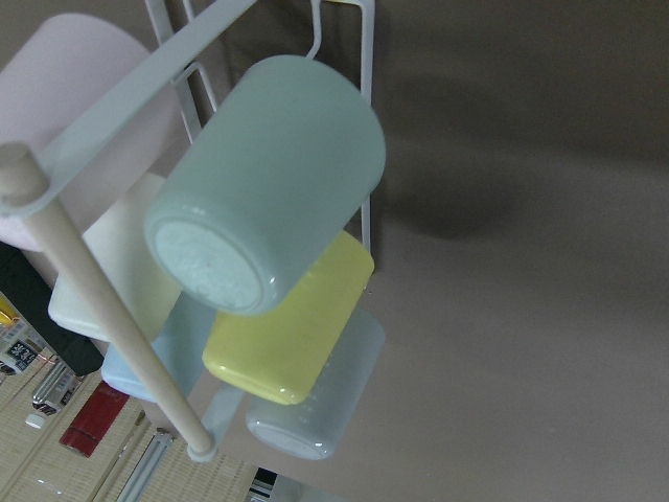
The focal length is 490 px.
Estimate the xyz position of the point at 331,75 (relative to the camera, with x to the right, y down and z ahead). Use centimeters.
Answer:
(-0.1, -6.9, 18.9)

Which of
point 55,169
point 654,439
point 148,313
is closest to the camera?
point 55,169

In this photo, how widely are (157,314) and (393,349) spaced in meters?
0.276

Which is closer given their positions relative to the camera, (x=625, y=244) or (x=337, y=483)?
(x=625, y=244)

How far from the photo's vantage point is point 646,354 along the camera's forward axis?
1.187ft

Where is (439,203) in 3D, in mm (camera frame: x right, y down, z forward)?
(70, -34, 325)

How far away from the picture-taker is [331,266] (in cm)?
24.3

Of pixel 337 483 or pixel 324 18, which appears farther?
pixel 337 483

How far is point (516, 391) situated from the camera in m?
0.460

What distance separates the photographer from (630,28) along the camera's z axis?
0.703ft

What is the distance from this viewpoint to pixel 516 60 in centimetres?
24.1

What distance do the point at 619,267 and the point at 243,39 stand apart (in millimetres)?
274

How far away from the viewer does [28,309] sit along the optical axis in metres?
0.660

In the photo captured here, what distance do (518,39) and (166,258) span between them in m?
0.192

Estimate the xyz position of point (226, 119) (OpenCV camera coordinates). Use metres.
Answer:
(-0.039, -0.048, 0.174)

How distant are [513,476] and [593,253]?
405mm

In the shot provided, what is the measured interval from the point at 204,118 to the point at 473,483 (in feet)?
1.947

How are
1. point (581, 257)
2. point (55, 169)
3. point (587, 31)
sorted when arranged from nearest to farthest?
point (55, 169) → point (587, 31) → point (581, 257)

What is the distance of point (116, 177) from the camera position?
0.696ft

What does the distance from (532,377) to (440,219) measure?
19.6 centimetres

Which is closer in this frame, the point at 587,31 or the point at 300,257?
the point at 300,257

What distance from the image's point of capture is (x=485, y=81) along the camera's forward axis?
25.4 centimetres

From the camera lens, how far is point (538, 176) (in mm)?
285
